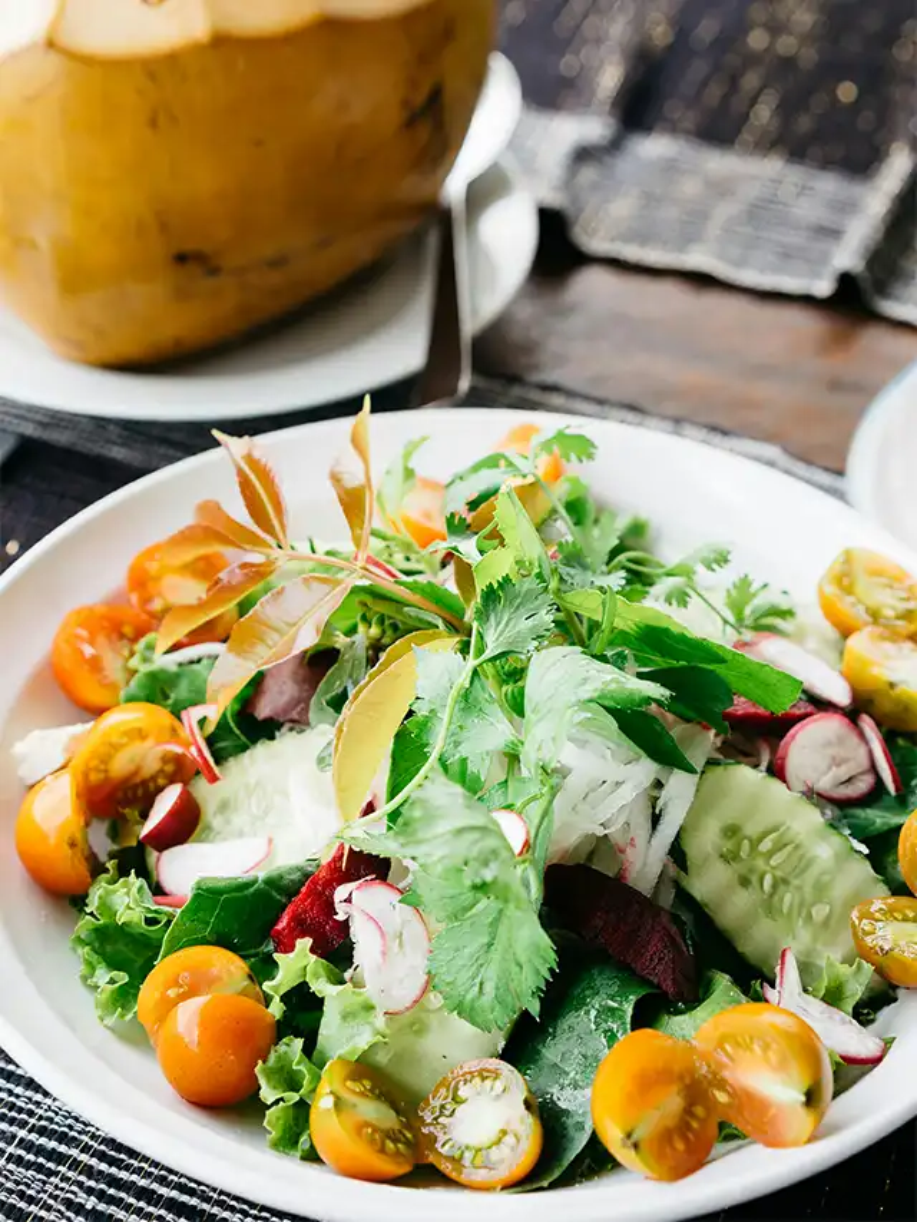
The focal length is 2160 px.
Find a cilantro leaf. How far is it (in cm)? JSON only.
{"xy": [469, 904], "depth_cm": 40.8}
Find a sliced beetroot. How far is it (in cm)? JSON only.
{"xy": [623, 927], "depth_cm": 44.0}
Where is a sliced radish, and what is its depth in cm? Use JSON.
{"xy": [387, 943], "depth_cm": 43.6}
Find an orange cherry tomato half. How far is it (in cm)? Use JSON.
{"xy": [655, 1106], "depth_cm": 40.3}
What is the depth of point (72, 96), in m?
0.592
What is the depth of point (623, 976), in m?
0.443
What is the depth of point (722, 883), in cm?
46.3
